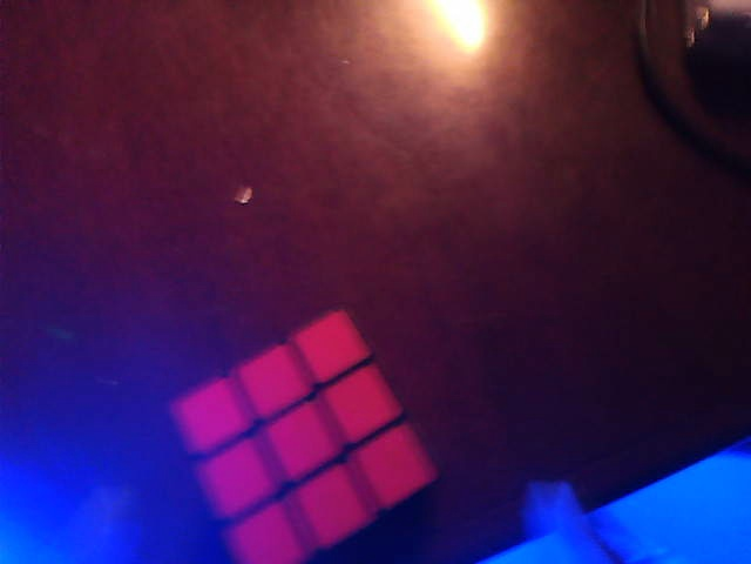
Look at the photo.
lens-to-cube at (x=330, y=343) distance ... 160 mm
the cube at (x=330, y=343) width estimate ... 17 mm
